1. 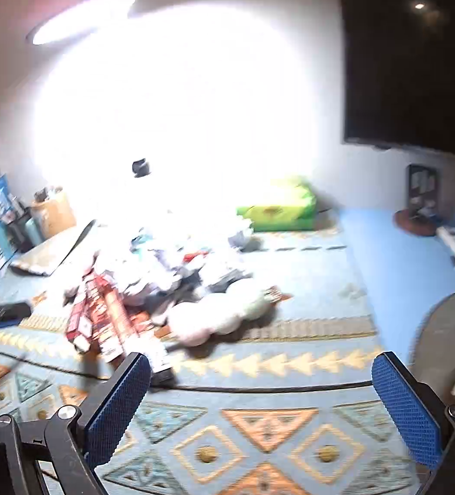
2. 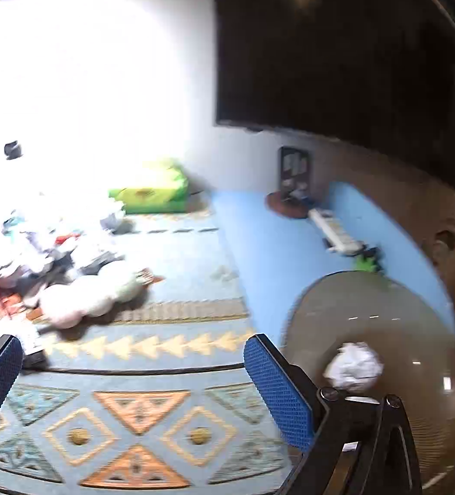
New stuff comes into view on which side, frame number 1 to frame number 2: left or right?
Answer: right
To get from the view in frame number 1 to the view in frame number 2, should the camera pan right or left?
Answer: right
